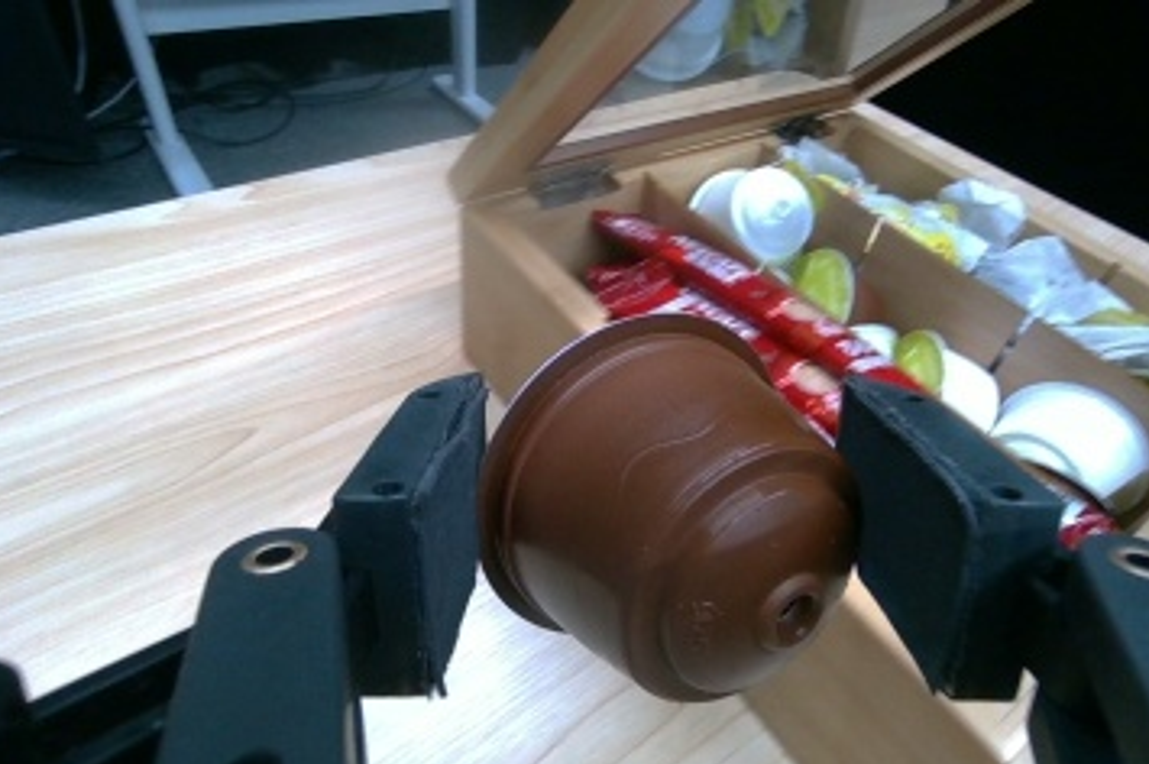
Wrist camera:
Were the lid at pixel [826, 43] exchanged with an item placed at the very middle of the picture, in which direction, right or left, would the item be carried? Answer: right
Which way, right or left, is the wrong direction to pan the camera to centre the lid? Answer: left
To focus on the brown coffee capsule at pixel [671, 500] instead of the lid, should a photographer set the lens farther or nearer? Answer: nearer
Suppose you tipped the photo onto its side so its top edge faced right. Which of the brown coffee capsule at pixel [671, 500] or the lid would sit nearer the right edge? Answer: the lid
